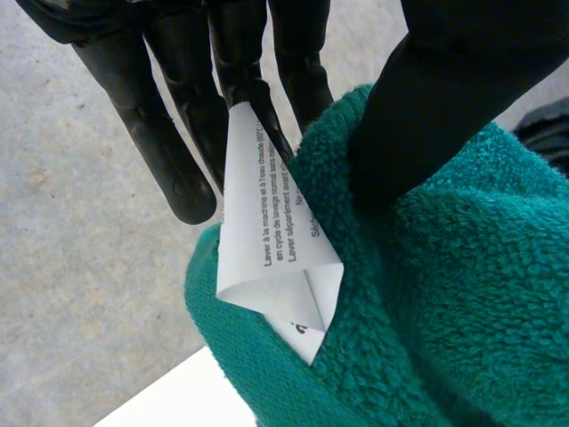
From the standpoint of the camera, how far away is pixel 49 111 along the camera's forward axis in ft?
1.880

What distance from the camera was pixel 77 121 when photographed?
1.933 feet

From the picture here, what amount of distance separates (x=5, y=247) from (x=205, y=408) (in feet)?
1.319

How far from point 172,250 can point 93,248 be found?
13.1 cm

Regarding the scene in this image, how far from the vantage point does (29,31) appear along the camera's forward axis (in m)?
0.561

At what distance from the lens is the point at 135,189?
24.73 inches

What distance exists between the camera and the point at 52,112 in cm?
57.4

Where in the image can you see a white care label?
(272, 241)

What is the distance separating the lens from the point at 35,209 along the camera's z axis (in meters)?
0.566

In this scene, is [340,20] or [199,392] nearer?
[199,392]

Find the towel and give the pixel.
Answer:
(427, 303)

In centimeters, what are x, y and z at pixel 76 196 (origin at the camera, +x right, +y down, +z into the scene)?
(-35.3, -2.9, 58.9)

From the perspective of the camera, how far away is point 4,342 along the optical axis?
55.0 cm

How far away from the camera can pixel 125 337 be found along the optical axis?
0.623 m

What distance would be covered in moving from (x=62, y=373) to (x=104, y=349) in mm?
70

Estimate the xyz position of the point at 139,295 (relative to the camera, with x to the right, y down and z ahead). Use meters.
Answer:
(-0.264, 0.149, 0.632)

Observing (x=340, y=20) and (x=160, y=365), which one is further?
(x=340, y=20)

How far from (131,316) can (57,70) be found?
17.22 inches
